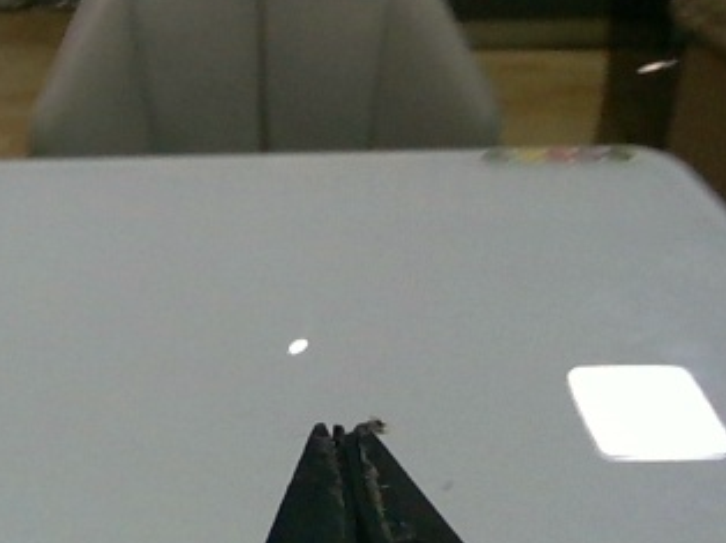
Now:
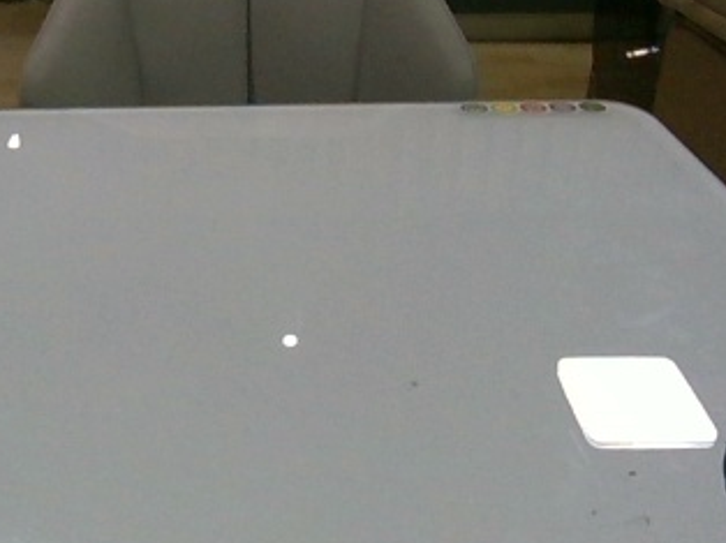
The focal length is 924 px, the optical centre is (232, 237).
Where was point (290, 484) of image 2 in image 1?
out of view
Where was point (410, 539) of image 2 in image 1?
out of view
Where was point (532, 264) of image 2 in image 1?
[562, 340]
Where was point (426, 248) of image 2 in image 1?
[451, 321]
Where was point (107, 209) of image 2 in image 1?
[120, 274]
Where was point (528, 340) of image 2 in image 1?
[560, 431]
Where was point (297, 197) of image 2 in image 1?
[315, 261]
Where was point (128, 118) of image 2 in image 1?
[139, 168]
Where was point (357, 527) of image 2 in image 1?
out of view
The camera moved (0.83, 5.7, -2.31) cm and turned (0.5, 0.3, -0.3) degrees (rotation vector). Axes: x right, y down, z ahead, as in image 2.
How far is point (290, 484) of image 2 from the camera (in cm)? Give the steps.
In image 1: out of view, so can't triangulate
Estimated depth: about 46.3 cm
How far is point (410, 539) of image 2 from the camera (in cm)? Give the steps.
In image 1: out of view, so can't triangulate
Estimated depth: about 43.0 cm
